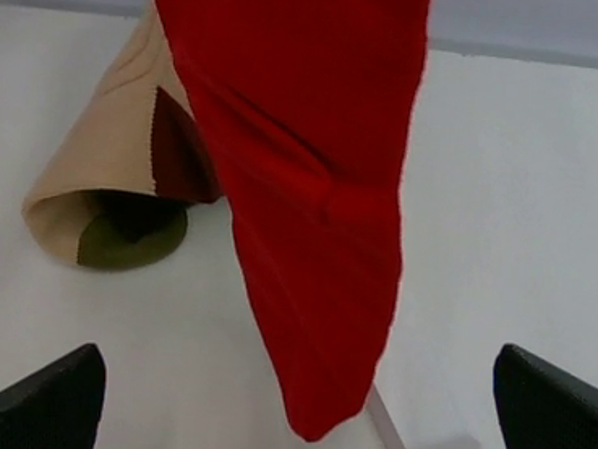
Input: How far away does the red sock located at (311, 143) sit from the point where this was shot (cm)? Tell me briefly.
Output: 13.2 cm from the camera.
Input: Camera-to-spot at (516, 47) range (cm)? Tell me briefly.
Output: 46.1 cm or so.
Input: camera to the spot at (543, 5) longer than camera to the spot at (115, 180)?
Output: Yes
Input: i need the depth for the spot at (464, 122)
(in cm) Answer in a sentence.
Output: The spot at (464, 122) sits about 39.9 cm away.
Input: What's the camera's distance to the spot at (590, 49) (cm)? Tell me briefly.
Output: Depth: 46.1 cm.
